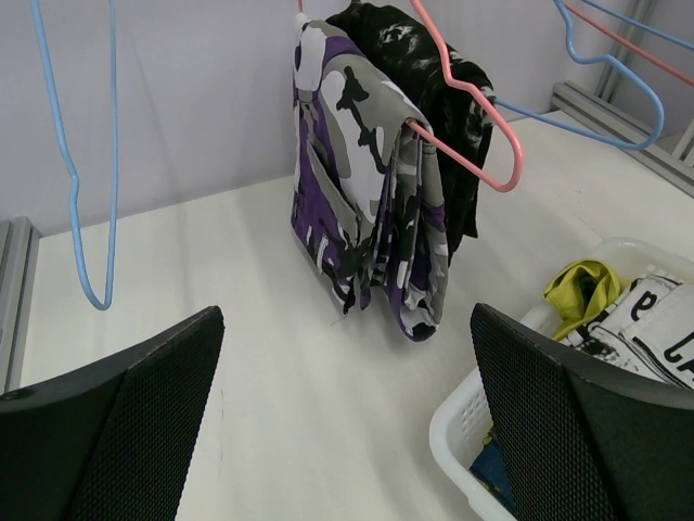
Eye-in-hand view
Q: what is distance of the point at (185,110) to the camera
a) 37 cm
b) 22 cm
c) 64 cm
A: c
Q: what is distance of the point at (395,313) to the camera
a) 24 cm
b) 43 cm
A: b
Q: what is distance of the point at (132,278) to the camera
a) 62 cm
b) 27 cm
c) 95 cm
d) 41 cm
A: a
